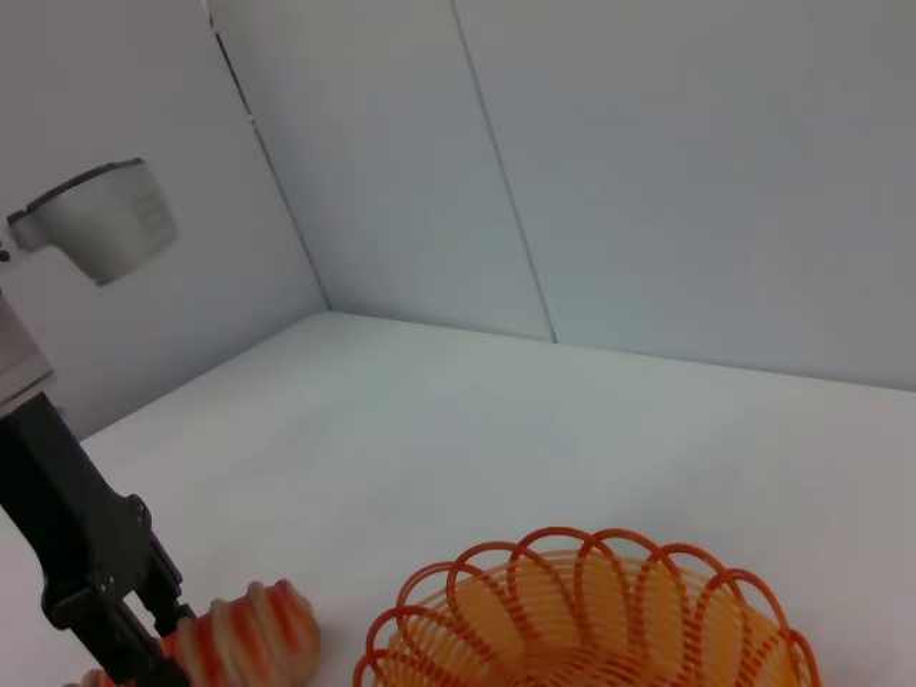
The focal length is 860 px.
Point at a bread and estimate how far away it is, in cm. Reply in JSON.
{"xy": [251, 637], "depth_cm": 41.9}
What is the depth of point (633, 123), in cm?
53.4
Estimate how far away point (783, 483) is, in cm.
44.3
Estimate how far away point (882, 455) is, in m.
0.437
